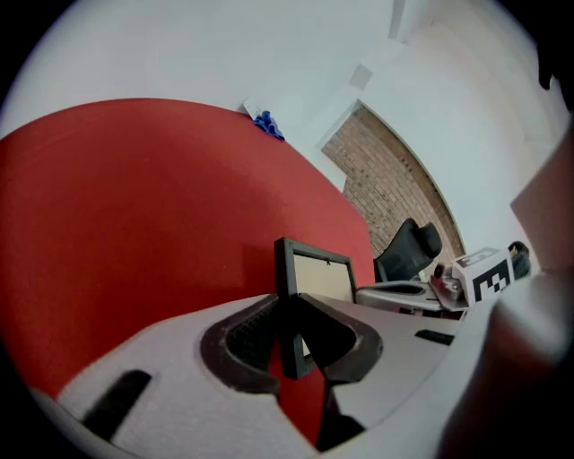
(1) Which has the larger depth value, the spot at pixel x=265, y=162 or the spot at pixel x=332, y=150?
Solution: The spot at pixel x=332, y=150
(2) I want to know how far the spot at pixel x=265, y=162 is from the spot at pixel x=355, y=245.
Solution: About 323 millimetres
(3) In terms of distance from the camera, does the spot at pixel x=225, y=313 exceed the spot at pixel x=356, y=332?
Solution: Yes
